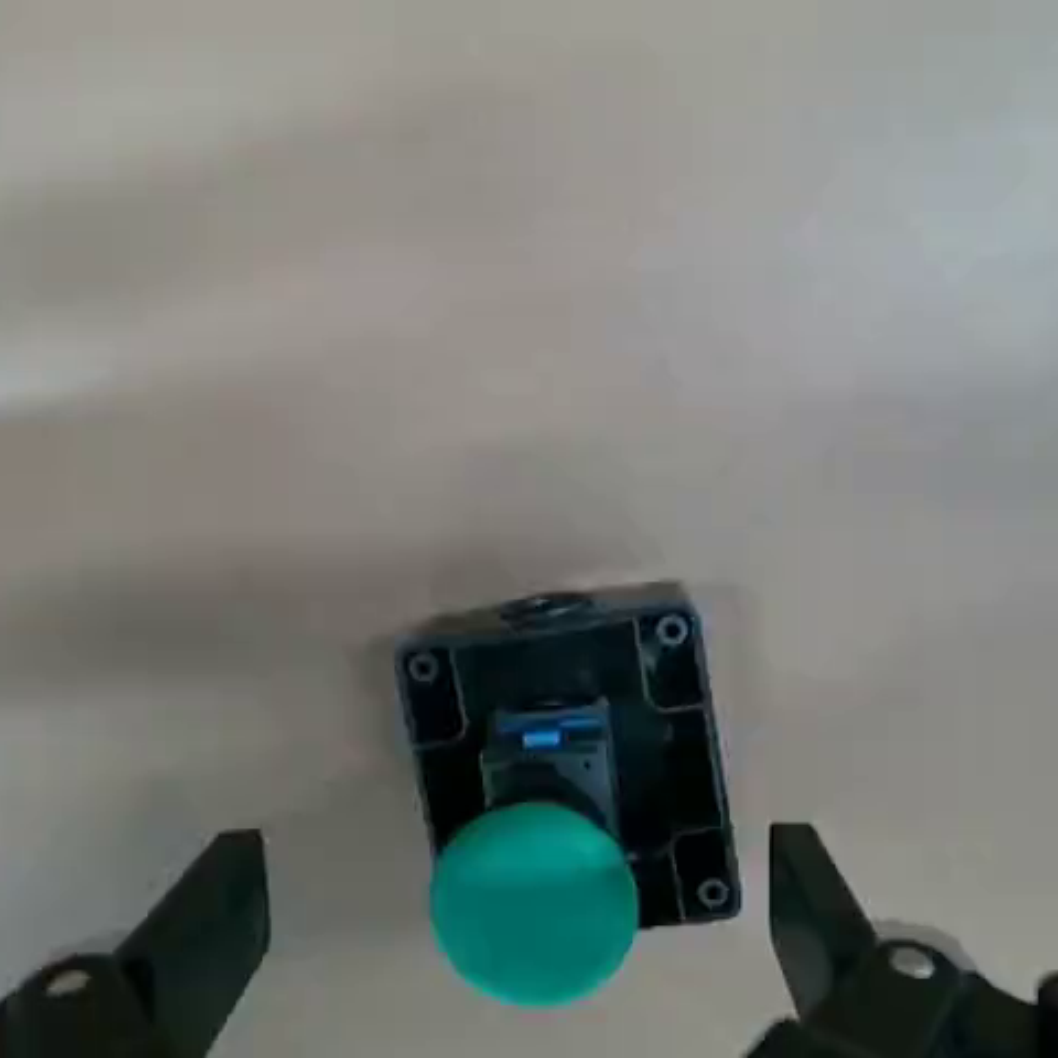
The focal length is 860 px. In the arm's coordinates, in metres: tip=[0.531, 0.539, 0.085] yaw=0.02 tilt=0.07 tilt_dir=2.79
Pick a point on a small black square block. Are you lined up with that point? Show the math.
Small black square block: pixel (569, 741)
Spot straight below the gripper: (534, 804)
Gap right in the picture: about 0.005 m
Gap up in the picture: about 0.004 m
Picture right, in the arm's axes = (cos(yaw), sin(yaw)) = (cos(0.02), sin(0.02)) = (1.000, 0.020)
Picture up, in the arm's axes = (-sin(yaw), cos(yaw)) = (-0.020, 1.000)
Move = gap right * picture right + gap up * picture up = 0.005 * (1.000, 0.020) + 0.004 * (-0.020, 1.000) = (0.005, 0.004) m
Goal = tip + move = (0.531, 0.539) + (0.005, 0.004) = (0.536, 0.543) m
Length of the move = sqrt(0.005^2 + 0.004^2) = 0.006 m
Lined up (within 0.02 m)? 0.006 < 0.02, so yes
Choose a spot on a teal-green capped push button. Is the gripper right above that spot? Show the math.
Teal-green capped push button: pixel (534, 900)
Spot straight below the gripper: (534, 804)
Gap right in the picture: about 0.001 m
Gap up in the picture: about -0.016 m
Picture right, in the arm's axes = (cos(yaw), sin(yaw)) = (cos(0.02), sin(0.02)) = (1.000, 0.020)
Picture up, in the arm's axes = (-sin(yaw), cos(yaw)) = (-0.020, 1.000)
Move = gap right * picture right + gap up * picture up = 0.001 * (1.000, 0.020) + (-0.016) * (-0.020, 1.000) = (0.001, -0.016) m
Goal = tip + move = (0.531, 0.539) + (0.001, -0.016) = (0.532, 0.523) m
Length of the move = sqrt(0.001^2 + (-0.016)^2) = 0.016 m
Lined up (within 0.02 m)? 0.016 < 0.02, so yes
